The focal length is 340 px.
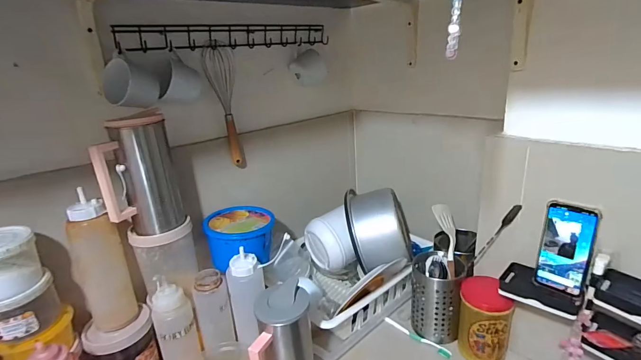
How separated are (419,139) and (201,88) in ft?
1.985

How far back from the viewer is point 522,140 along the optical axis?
0.632m

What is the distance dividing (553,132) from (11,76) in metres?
1.440

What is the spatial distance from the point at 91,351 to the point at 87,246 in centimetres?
19.8

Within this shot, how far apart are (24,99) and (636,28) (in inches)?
60.37

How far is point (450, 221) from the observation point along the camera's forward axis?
82.5 cm

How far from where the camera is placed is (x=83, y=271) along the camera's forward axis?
0.640 metres

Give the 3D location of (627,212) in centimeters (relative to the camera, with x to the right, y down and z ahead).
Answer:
(49.5, 5.2, 55.3)

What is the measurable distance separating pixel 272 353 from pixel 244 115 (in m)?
0.542

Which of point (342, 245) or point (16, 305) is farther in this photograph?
point (342, 245)

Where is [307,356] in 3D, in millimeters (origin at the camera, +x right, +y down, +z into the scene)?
(-24, 337, 653)

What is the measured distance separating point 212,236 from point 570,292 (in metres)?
0.706

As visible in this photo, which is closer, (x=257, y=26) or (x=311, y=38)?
(x=257, y=26)

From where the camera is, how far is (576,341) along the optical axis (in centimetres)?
59.2

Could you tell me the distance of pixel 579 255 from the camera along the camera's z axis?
59.3 cm

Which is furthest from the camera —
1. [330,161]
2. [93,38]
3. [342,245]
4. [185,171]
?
[330,161]

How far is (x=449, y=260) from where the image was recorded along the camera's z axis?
0.812 m

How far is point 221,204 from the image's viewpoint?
0.893 m

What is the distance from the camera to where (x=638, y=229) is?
0.550m

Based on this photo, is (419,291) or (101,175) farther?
(419,291)

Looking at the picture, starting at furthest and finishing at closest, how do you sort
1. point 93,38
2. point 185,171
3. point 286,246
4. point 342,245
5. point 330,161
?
point 330,161
point 286,246
point 342,245
point 185,171
point 93,38

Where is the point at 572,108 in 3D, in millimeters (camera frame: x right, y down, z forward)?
(445, -127, 603)

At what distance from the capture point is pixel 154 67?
69.5 cm
